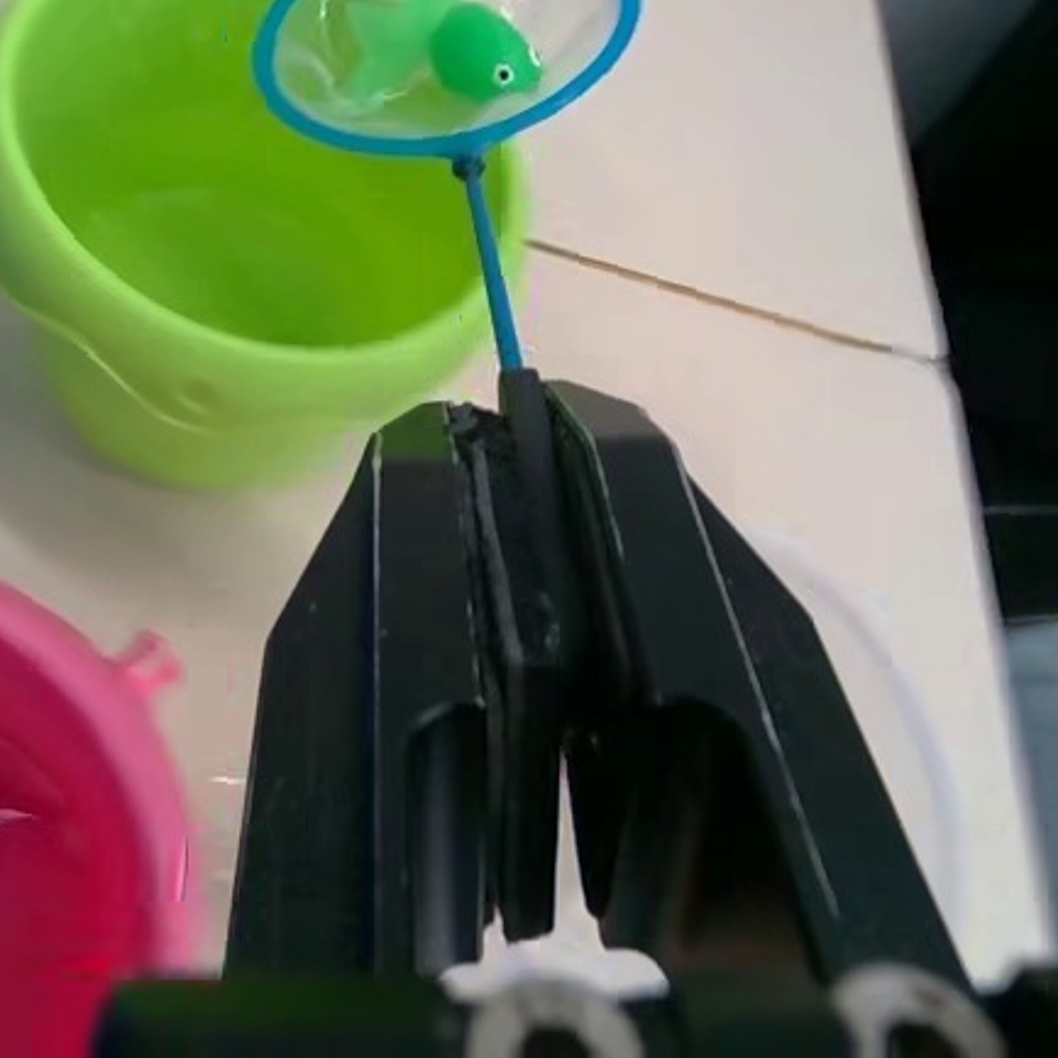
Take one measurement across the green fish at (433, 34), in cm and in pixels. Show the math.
True size ≈ 3.2 cm
Edges: (353, 34), (519, 34)
Size in pixels = 519 - 353 = 166 px
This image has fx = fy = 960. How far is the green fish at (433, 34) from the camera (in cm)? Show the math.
Depth = focal length × true size / size in pixels = 960 × 3.2 / 166 = 18.5 cm
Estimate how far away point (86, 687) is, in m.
0.146
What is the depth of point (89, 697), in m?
0.146
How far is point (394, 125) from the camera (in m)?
0.178
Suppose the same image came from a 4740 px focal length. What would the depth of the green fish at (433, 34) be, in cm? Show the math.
Depth = focal length × true size / size in pixels = 4740 × 3.2 / 166 = 91.4 cm
